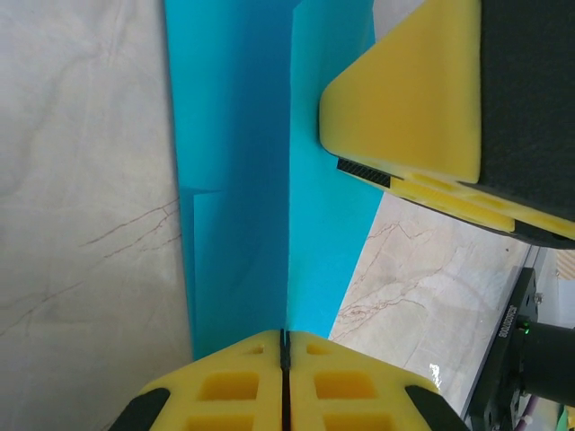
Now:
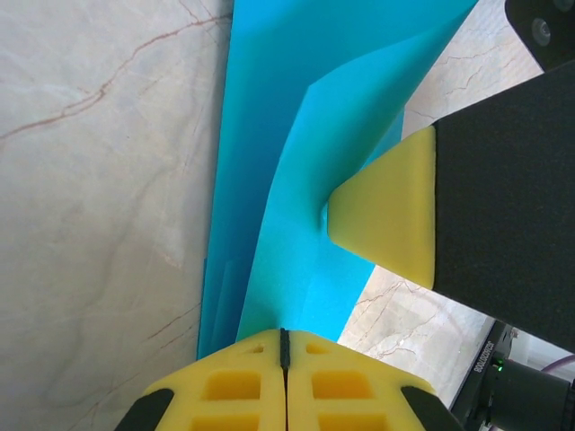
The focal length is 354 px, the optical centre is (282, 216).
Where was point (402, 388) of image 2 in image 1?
on the gripper
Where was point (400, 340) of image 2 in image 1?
[404, 291]
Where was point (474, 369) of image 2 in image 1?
[499, 334]
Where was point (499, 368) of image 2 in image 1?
[526, 331]
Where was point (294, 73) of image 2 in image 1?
out of view
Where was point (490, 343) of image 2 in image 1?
[512, 307]
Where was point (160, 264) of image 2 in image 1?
[92, 160]
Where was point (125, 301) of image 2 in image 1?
[52, 196]
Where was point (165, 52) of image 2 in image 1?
out of view
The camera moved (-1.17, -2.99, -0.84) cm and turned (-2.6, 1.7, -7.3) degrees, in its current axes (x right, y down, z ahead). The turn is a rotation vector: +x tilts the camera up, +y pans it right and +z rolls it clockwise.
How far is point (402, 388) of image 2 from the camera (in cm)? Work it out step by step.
In image 1: it moves with the camera, so can't triangulate
Depth by eye: about 6.2 cm
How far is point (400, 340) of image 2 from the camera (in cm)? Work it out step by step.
In image 1: (404, 291)
Lens distortion: small
Without the rotation = (404, 291) rotated by (2.6, -1.7, 7.3) degrees = (382, 288)
Disparity in y = 288 - 340 = -52 px
Pixels from centre = 288 - 216 = 72 px
Depth = (focal length * move down - pixels from centre * move ahead) / disparity = (354 * (-2.99) - 72 * (-0.84)) / (-52) = (-1058.46 - (-60.48)) / (-52) = -997.98 / (-52) = 19.2 cm
